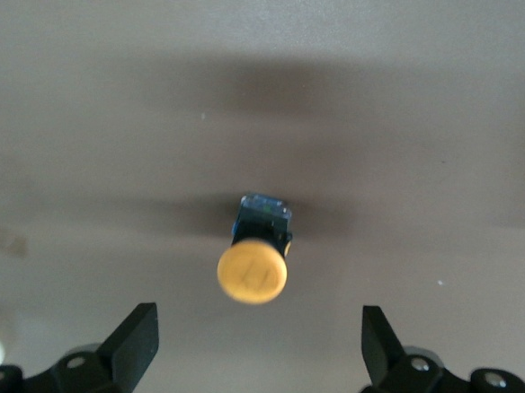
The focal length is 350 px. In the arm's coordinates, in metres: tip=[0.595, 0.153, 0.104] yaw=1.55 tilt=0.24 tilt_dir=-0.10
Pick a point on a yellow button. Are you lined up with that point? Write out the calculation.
Yellow button: at (253, 272)
Spot straight below the gripper: (267, 278)
Error right in the picture ≈ -0.008 m
Error up in the picture ≈ 0.004 m
Picture right, in the arm's axes = (cos(yaw), sin(yaw)) = (cos(1.55), sin(1.55)) = (0.021, 1.000)
Picture up, in the arm's axes = (-sin(yaw), cos(yaw)) = (-1.000, 0.021)
Move = error right × picture right + error up × picture up = -0.008 × (0.021, 1.000) + 0.004 × (-1.000, 0.021) = (-0.004, -0.008) m
Goal = tip + move = (0.595, 0.153) + (-0.004, -0.008) = (0.591, 0.145) m
Distance to move = √((-0.004)² + (-0.008)²) = 0.009 m
Lined up (within 0.02 m)? 0.009 < 0.02, so yes
